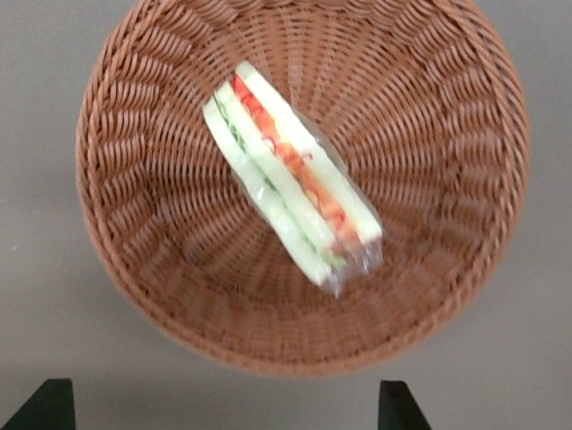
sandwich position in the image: <292, 188>
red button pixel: not in this picture
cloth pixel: not found
